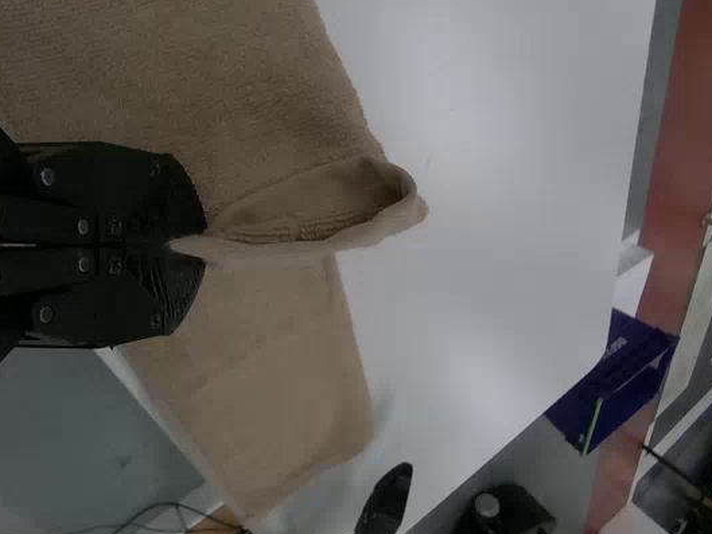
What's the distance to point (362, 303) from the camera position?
Looks like 19.4 in.
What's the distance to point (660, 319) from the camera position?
Looks like 141.2 in.
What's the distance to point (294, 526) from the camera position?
Looks like 24.3 in.
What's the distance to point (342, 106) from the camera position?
Looks like 13.3 in.
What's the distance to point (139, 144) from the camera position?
Looks like 11.5 in.
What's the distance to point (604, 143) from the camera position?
Looks like 23.1 in.
